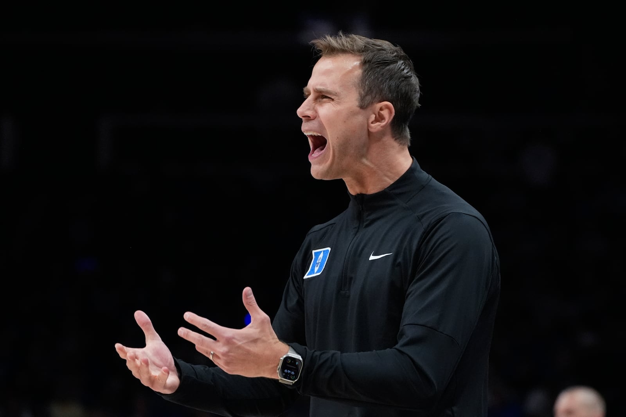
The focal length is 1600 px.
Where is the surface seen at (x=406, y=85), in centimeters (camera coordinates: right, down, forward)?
(32, -43, 552)

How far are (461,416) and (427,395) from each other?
42 centimetres

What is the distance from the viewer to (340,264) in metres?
5.23

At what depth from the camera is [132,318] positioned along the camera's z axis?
1933 centimetres

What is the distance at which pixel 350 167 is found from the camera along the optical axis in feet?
17.7

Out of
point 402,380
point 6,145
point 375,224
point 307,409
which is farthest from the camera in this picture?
point 6,145

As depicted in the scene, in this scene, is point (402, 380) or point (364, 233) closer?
point (402, 380)

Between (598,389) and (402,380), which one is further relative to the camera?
(598,389)

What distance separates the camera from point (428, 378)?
13.9 ft

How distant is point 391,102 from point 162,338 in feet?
44.8

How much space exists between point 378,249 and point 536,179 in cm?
1621

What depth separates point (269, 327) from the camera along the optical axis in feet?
14.0

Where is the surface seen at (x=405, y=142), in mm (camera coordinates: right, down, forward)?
(322, -229, 5543)

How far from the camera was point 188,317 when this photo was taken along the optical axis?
4.20m

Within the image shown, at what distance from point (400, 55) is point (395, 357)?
1588 mm

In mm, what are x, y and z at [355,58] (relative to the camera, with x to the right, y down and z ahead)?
(142, -509, 5406)

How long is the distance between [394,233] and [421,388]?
2.83 feet

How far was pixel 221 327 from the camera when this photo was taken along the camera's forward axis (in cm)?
419

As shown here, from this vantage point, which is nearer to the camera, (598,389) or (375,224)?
(375,224)

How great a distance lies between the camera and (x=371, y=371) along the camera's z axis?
13.9 ft

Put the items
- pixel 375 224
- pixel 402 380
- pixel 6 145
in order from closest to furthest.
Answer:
pixel 402 380 < pixel 375 224 < pixel 6 145

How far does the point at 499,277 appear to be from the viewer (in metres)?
4.95

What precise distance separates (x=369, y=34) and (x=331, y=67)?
1425 centimetres
